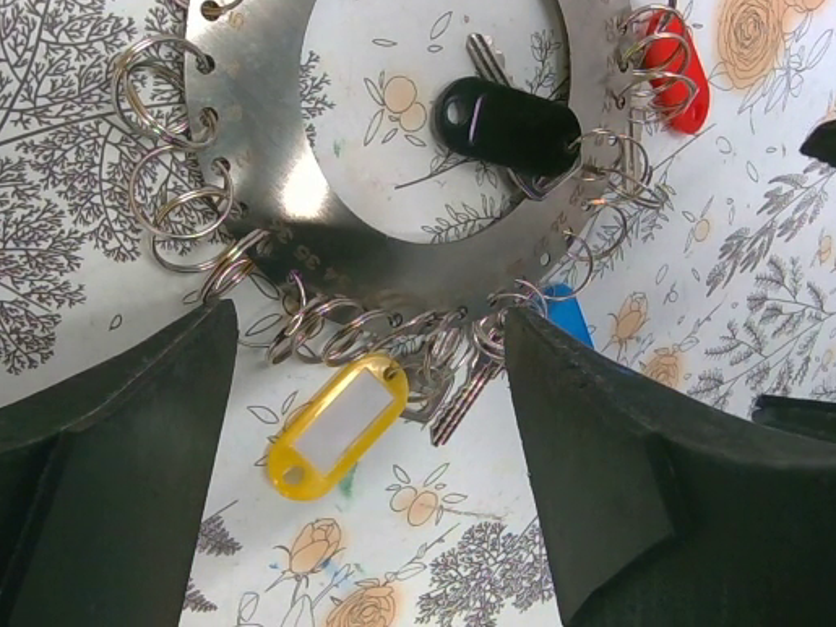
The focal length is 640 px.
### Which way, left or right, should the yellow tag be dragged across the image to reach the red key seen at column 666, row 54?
Right.

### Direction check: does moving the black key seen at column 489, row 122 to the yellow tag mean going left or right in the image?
Left.

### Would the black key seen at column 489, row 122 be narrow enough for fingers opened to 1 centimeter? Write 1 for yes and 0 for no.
0

